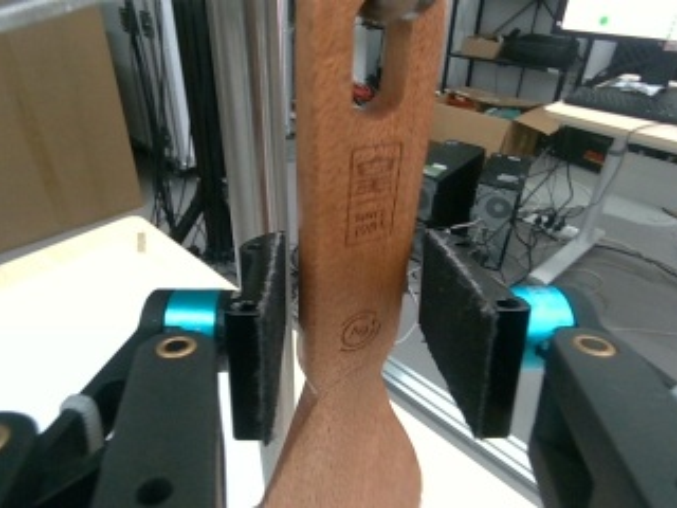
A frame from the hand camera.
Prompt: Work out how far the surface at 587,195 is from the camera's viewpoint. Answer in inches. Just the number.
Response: 88.9

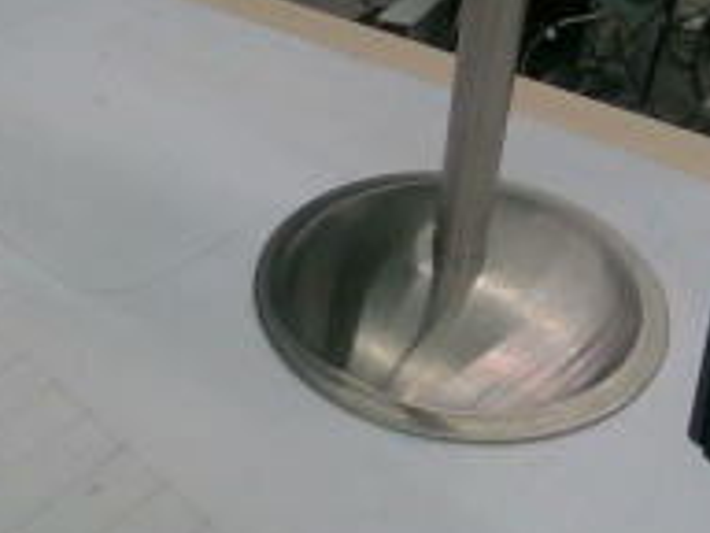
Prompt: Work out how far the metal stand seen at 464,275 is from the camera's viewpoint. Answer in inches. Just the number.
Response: 12.1

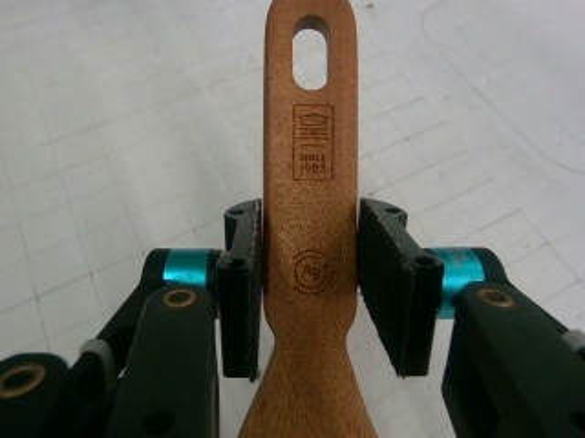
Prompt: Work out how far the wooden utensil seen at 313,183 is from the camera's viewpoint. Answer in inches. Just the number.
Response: 3.5

